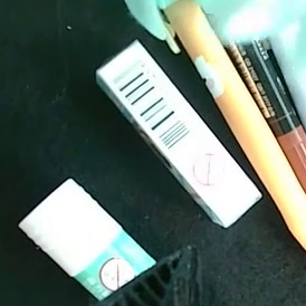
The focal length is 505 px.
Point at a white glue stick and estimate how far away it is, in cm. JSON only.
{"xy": [76, 229], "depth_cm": 15.6}
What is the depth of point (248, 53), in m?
0.17
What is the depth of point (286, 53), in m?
0.18
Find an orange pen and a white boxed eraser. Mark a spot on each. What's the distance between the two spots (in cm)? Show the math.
Orange pen: at (251, 125), depth: about 17.1 cm
White boxed eraser: at (180, 138), depth: about 16.1 cm
Offset across the image: about 2.4 cm
Depth offset = 17.1 - 16.1 = 1.0 cm
Distance = sqrt(offset across the image^2 + depth offset^2) = sqrt(2.4^2 + 1.0^2) = 2.6 cm
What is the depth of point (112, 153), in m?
0.17
